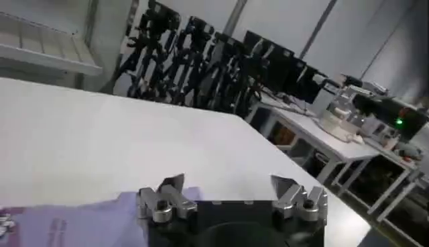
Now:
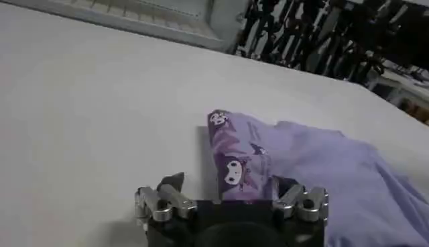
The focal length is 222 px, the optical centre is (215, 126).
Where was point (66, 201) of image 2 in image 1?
out of view
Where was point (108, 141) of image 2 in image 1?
out of view
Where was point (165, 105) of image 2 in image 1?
out of view
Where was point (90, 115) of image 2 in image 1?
out of view
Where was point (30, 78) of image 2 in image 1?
out of view
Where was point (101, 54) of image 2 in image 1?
out of view
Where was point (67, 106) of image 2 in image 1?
out of view
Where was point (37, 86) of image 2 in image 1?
out of view
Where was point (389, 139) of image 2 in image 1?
[246, 193]
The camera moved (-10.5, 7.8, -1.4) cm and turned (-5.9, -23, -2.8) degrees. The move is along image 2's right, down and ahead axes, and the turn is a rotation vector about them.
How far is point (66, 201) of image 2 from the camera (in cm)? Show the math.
In image 1: out of view, so can't triangulate
Depth: about 16.9 cm
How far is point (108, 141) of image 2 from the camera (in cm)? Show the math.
In image 1: out of view, so can't triangulate
Depth: about 22.6 cm
